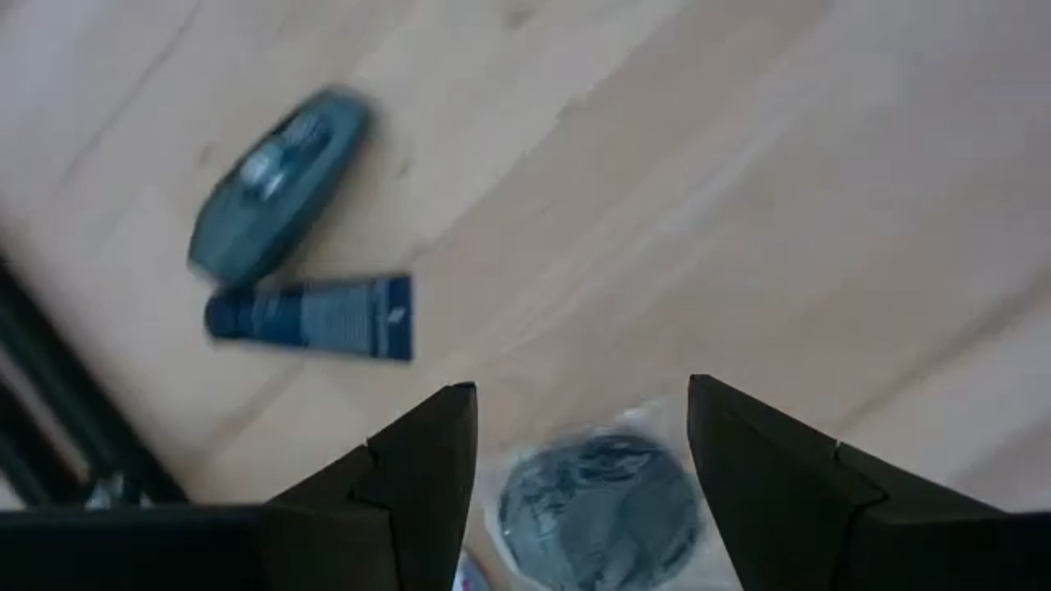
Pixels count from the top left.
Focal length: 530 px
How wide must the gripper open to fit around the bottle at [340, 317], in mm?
34 millimeters wide.
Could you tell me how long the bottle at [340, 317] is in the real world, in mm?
It comes to about 105 millimeters.
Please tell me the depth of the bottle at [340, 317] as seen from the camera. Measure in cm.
26.6 centimeters, roughly.
